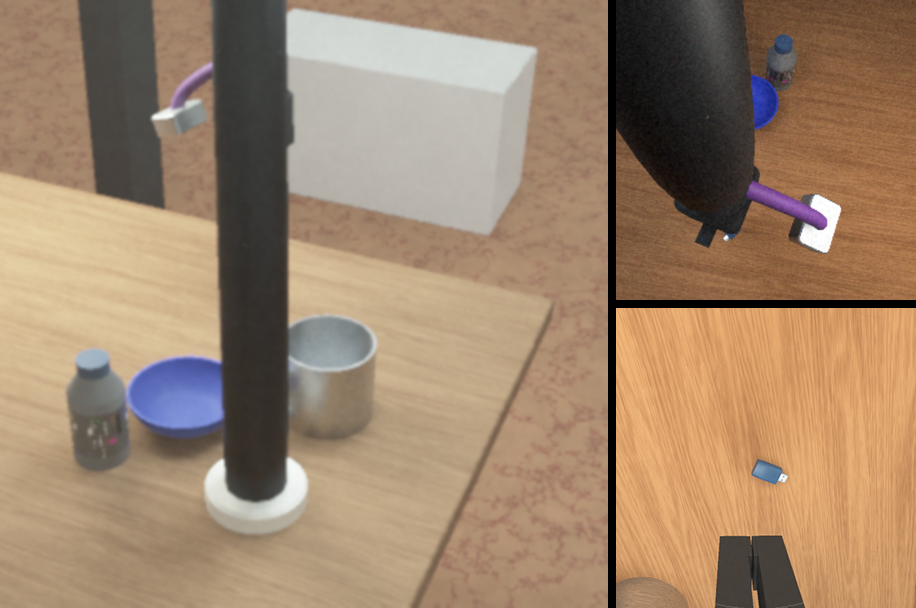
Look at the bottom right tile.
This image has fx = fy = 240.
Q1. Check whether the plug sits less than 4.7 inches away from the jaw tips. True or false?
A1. True

